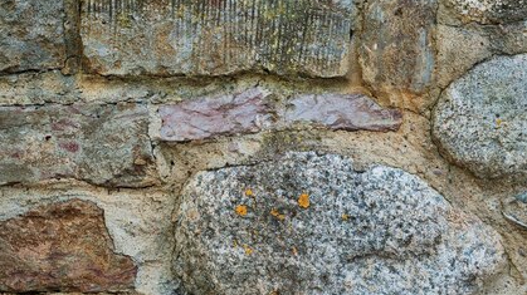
How far off is the elongated horizontal stone at (218, 26) from whoever took this picture?
The elongated horizontal stone at (218, 26) sits about 1.47 metres away.
